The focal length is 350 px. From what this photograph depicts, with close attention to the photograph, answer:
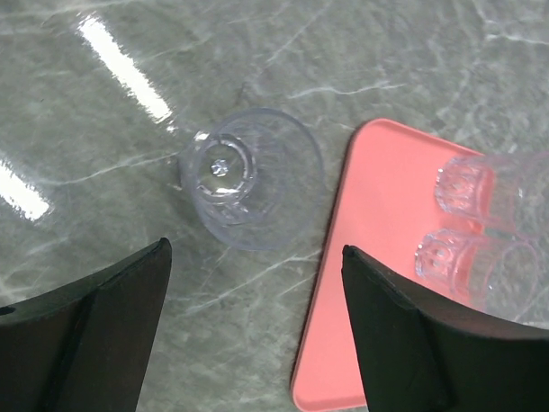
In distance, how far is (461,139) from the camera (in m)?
0.403

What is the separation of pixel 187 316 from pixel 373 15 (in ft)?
1.035

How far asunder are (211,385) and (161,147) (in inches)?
8.61

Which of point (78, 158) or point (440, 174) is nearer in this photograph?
point (78, 158)

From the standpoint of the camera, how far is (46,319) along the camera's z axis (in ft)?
0.223

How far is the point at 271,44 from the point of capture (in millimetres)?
285

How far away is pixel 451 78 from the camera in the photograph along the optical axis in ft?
1.241

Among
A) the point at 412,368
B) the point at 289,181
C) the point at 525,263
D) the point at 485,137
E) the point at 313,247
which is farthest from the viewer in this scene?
the point at 525,263

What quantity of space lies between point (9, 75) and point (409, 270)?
15.78 inches

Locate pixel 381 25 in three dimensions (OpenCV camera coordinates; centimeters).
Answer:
(9.9, -16.8, 32.7)

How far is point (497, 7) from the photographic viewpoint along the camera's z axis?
388 mm

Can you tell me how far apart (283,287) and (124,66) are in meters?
0.227

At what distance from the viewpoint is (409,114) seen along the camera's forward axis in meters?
0.363

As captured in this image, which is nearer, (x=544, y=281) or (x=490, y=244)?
(x=490, y=244)

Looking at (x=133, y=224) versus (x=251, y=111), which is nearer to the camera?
(x=133, y=224)

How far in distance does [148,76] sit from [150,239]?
121 mm

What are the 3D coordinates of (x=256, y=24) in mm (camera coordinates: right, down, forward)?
(-15, -143, 277)

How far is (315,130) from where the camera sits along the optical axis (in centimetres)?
31.8

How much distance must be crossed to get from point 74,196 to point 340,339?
0.290m

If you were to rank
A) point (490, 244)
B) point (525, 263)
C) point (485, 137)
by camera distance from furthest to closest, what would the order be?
point (525, 263) > point (490, 244) > point (485, 137)

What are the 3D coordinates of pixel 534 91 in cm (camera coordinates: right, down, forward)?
(32.7, -14.4, 44.4)

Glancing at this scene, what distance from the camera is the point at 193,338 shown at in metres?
0.304

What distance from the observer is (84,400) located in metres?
0.082
